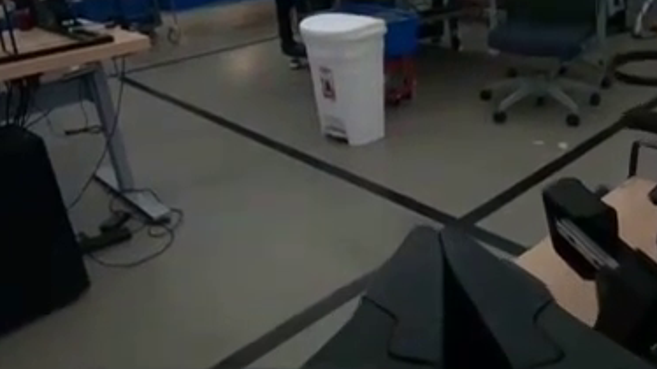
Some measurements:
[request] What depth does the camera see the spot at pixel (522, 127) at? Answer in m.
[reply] 2.905 m
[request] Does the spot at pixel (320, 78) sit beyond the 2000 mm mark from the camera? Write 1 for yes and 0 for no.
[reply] 1
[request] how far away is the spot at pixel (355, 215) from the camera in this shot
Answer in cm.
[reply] 229.1 cm
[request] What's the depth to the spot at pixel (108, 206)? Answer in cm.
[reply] 254.0 cm
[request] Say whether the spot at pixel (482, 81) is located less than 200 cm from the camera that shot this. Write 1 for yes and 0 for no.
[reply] 0
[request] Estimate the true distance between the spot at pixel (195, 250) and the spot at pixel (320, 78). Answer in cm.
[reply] 113.2 cm
